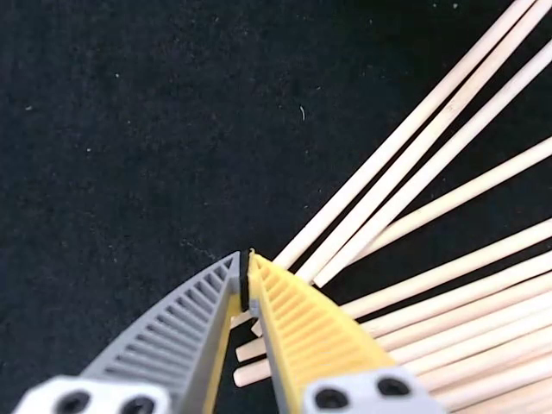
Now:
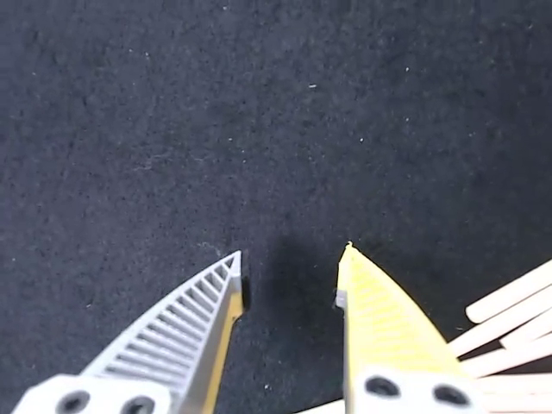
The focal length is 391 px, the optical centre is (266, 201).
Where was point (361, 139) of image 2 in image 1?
[91, 149]
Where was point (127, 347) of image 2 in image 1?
on the gripper
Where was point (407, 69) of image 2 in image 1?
[119, 75]
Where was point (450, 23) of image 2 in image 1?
[149, 27]
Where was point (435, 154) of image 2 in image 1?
[164, 149]
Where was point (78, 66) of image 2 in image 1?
out of view
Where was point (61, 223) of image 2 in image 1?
out of view
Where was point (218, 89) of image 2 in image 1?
out of view
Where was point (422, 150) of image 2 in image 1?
[150, 148]
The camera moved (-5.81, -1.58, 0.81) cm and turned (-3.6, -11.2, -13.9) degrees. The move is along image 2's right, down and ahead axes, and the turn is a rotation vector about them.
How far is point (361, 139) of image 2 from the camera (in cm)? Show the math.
Match in image 1: (91, 149)
Lens distortion: small
Without the rotation = (91, 149) rotated by (3.6, 11.2, 13.9) degrees = (193, 98)
Parallax in x = 193 - 361 = -168 px
Pixels from centre = 193 - 266 = -73 px
Depth = (focal length * move right - pixels from centre * move ahead) / parallax = (391 * (-5.81) - (-73) * 0.81) / (-168) = (-2271.71 - (-59.13)) / (-168) = -2212.58 / (-168) = 13.2 cm
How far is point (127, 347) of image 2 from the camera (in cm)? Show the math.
Match in image 1: it moves with the camera, so can't triangulate
Depth by eye ≈ 8.7 cm
